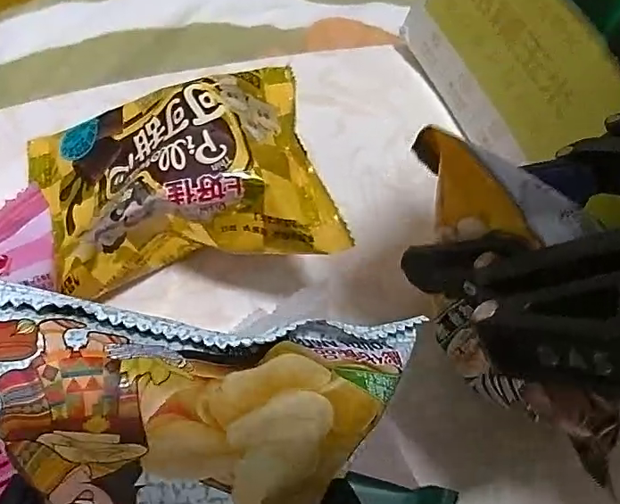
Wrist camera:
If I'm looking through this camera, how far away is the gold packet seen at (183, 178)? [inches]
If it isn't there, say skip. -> 6.8 inches
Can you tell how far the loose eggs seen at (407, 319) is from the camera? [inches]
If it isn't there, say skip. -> skip
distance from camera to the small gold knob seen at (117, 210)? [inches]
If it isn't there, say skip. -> skip
